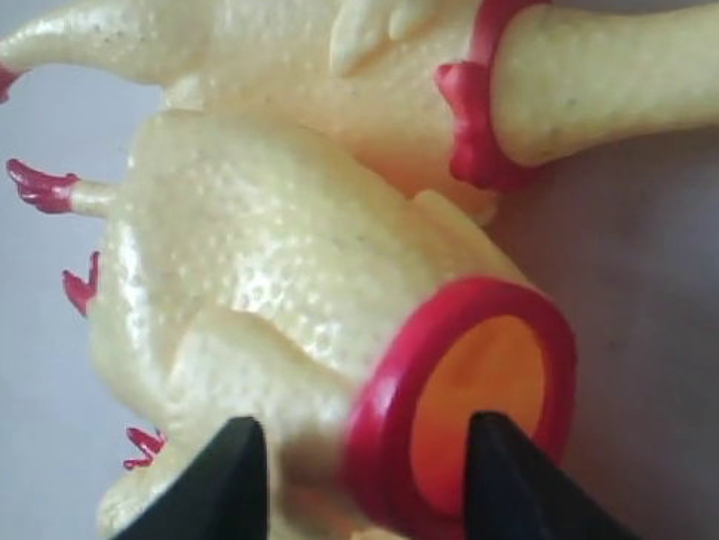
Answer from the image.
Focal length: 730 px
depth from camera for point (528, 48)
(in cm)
I'd say 16.8 cm.
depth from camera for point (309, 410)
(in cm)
I'd say 12.6 cm.
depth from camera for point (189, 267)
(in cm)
I'd say 16.2 cm.
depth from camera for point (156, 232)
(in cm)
I'd say 17.0 cm.
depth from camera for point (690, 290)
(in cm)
I'd say 17.7 cm.
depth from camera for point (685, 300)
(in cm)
I'd say 17.8 cm.
